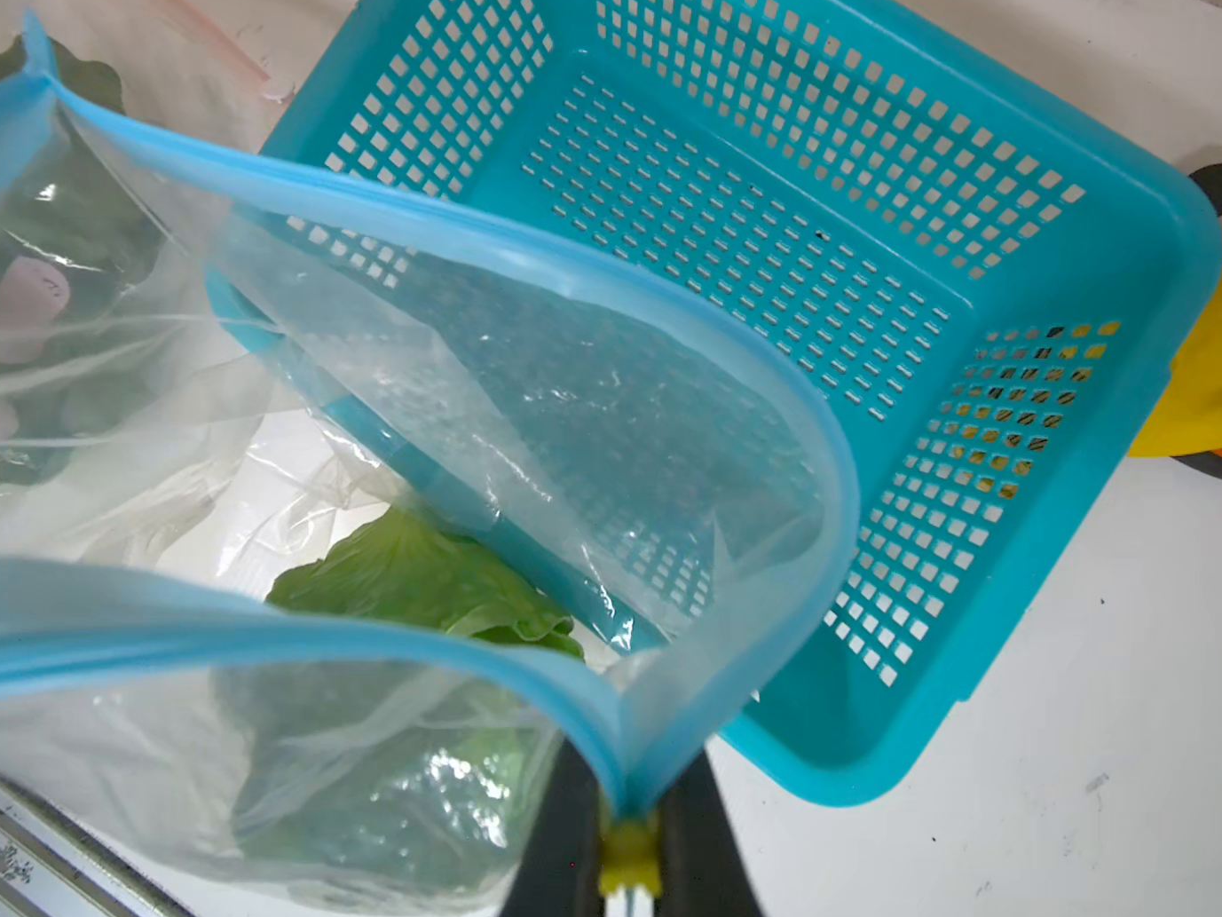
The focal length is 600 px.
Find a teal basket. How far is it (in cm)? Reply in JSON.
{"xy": [601, 65], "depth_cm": 36.4}
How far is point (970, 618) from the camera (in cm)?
22.0
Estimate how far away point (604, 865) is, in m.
0.067
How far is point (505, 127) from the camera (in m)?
0.361
